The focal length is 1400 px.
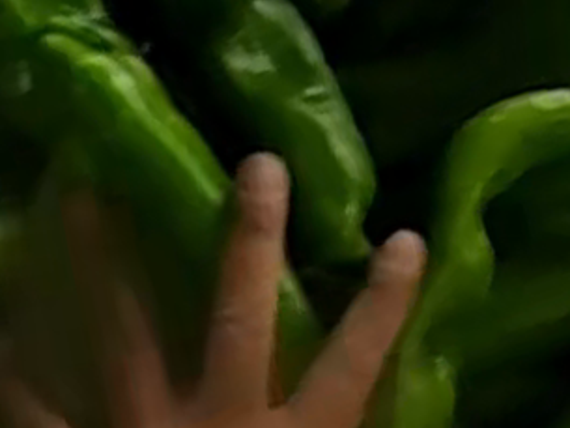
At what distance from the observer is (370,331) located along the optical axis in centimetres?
42.0

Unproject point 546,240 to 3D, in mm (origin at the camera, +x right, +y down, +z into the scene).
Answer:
(86, 9, 464)

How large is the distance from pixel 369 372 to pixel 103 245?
0.088m

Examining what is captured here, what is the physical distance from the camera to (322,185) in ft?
1.486

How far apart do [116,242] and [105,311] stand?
0.021 m

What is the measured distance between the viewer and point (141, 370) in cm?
40.9

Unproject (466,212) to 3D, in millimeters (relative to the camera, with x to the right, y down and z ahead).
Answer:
(55, -1, 428)

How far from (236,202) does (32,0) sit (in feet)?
0.312

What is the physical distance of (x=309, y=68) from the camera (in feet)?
1.551

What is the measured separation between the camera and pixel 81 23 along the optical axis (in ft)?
1.473

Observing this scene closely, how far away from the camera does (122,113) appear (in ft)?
1.307

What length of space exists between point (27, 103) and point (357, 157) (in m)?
0.108

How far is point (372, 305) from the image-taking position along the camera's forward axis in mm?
421

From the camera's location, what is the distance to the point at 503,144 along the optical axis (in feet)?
1.396

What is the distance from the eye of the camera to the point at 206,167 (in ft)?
1.369

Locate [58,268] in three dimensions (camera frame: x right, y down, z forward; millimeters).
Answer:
(-69, 17, 427)

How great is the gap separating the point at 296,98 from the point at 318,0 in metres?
0.088
